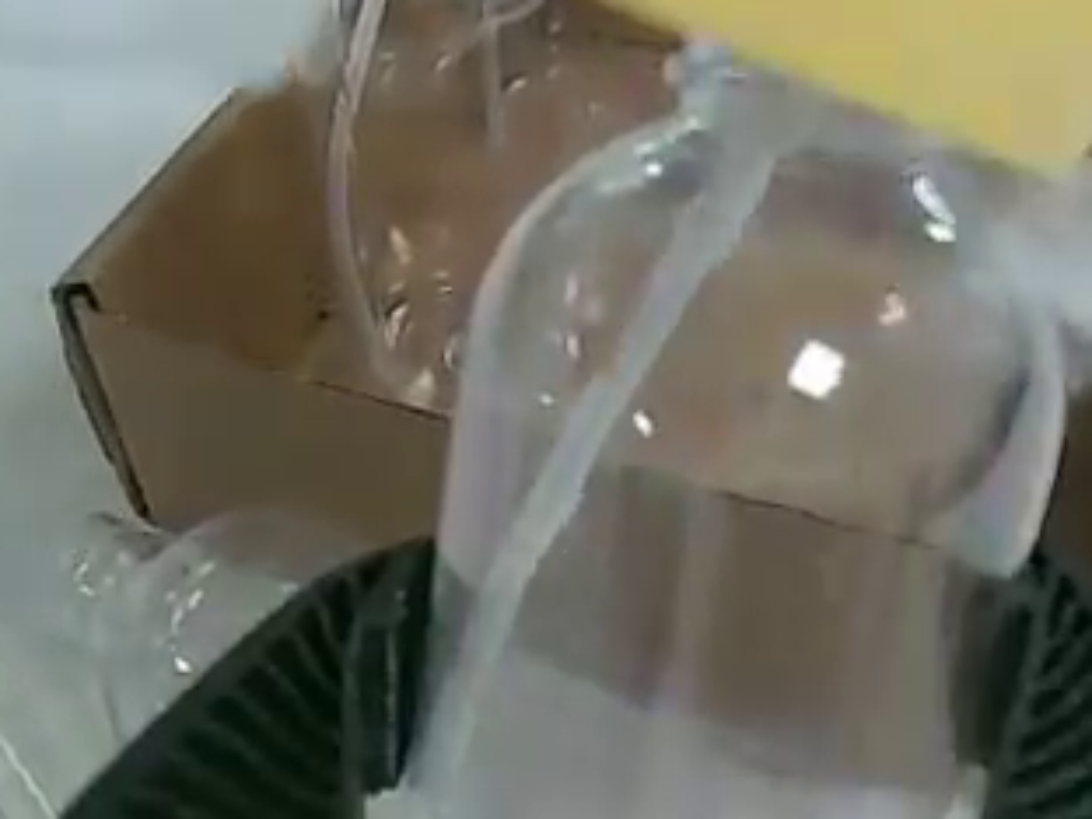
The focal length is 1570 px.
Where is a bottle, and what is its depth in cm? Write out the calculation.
Location: (757, 432)
Edge pixels: (439, 585), (963, 672)
Span in pixels = √((963 − 439)² + (672 − 585)²) = 531 px
True span ≈ 4.4 cm
Depth = focal length × true span ÷ span in pixels = 1570 × 4.4 ÷ 531 = 13.0 cm
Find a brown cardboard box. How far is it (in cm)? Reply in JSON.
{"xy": [197, 306], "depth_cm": 26.4}
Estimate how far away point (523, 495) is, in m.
0.132
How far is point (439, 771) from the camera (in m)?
0.137
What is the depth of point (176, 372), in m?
0.234
